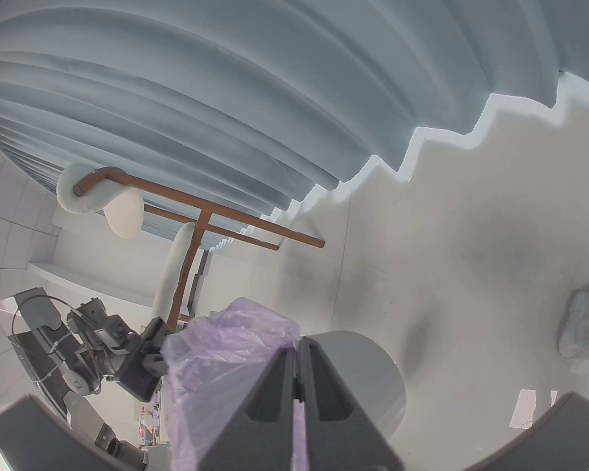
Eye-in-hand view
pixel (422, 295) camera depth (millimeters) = 328
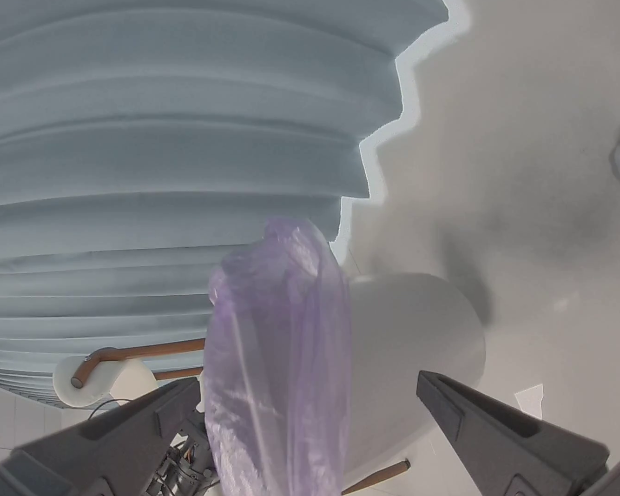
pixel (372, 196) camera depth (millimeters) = 560
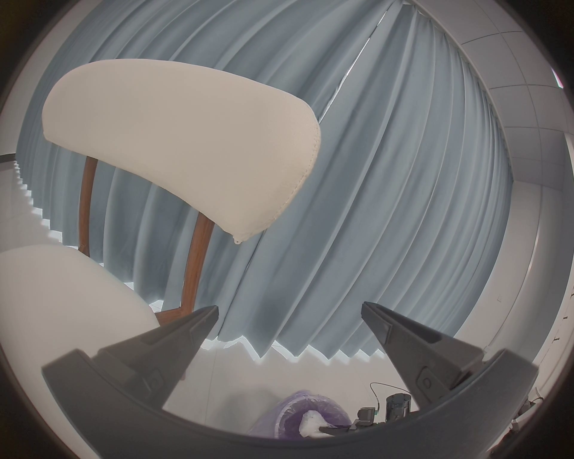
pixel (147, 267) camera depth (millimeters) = 400
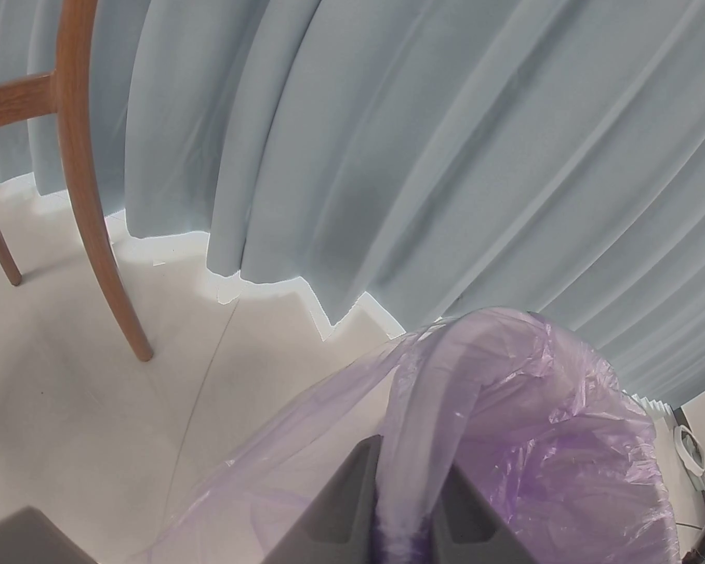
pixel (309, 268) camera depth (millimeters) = 560
